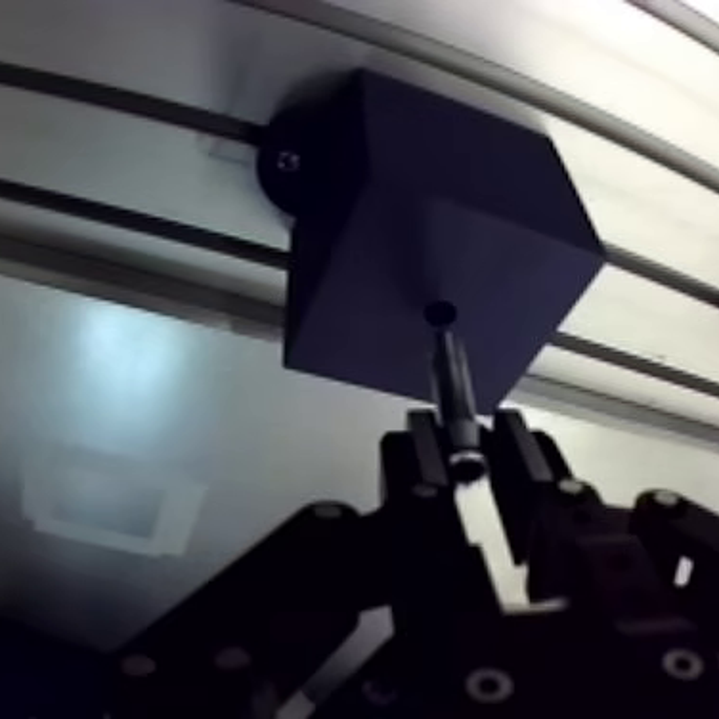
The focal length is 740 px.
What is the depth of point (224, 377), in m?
0.319
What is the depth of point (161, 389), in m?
0.324
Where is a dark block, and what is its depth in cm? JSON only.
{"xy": [438, 218], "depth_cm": 19.0}
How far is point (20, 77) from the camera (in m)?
0.229
